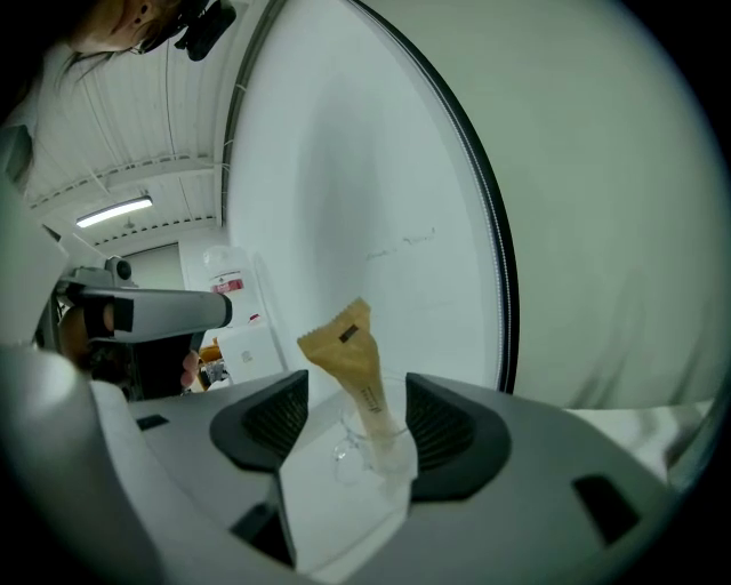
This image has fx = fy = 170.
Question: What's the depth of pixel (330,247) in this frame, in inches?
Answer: 12.3 inches or so.

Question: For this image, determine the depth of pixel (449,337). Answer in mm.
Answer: 181 millimetres or so.

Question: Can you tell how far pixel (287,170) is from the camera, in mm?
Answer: Roughly 385 millimetres from the viewpoint.

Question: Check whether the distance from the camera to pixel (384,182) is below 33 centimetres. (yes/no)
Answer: Yes

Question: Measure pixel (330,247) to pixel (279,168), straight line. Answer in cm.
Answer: Estimated: 35.7 centimetres.

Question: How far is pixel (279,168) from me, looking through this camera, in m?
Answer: 0.420 metres, roughly.

